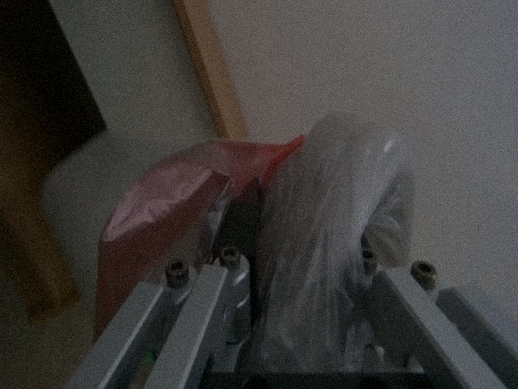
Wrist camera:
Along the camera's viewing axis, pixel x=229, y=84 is 643mm out.
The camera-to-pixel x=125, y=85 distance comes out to 351mm.
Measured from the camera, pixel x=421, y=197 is 759mm away.
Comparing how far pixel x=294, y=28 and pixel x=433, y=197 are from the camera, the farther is pixel x=433, y=197.
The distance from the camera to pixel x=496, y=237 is 689mm.
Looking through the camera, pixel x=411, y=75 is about 687mm away.
